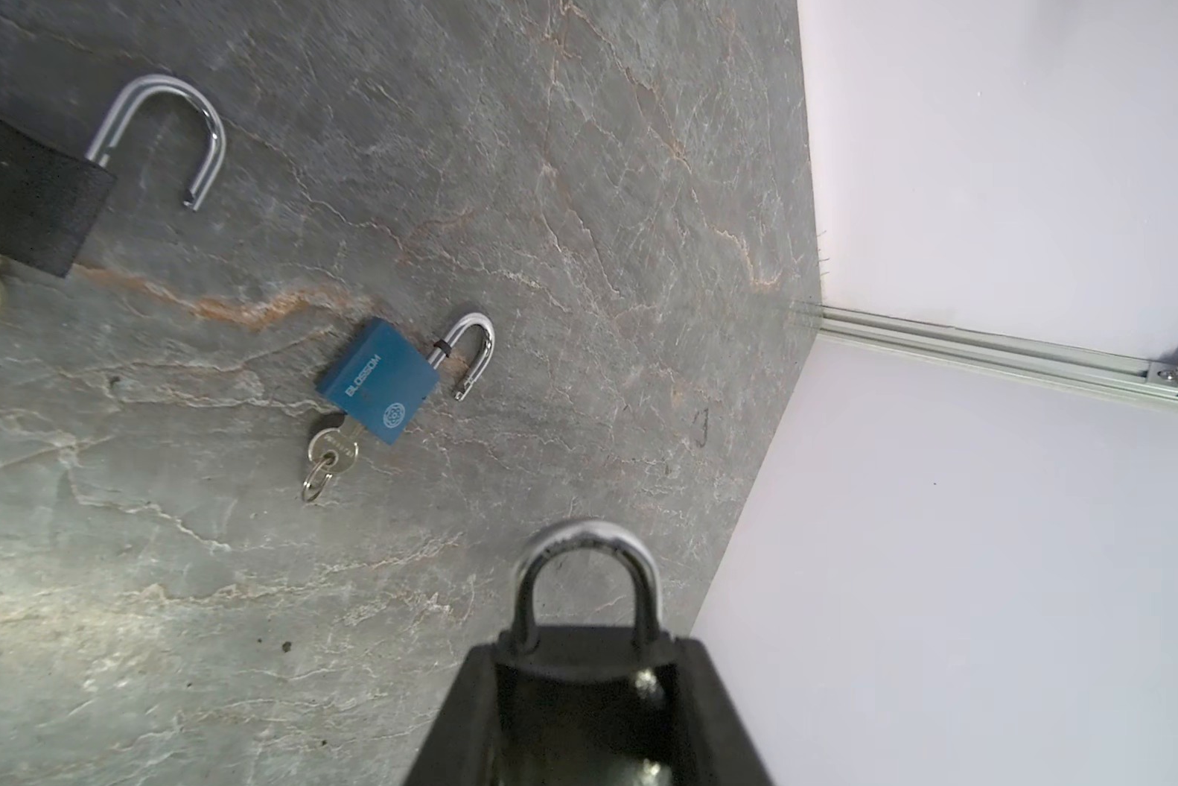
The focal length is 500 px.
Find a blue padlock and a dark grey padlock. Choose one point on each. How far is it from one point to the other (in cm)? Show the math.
Blue padlock: pixel (379, 381), depth: about 19.5 cm
Dark grey padlock: pixel (582, 682), depth: about 7.9 cm
Gap in the image plane: about 9.0 cm
Depth gap = 19.5 - 7.9 = 11.6 cm
Total distance = sqrt(gap in the image plane^2 + depth gap^2) = sqrt(9.0^2 + 11.6^2) = 14.7 cm
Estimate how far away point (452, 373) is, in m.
0.240
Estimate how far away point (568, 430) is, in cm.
32.2
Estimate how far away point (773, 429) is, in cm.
68.6
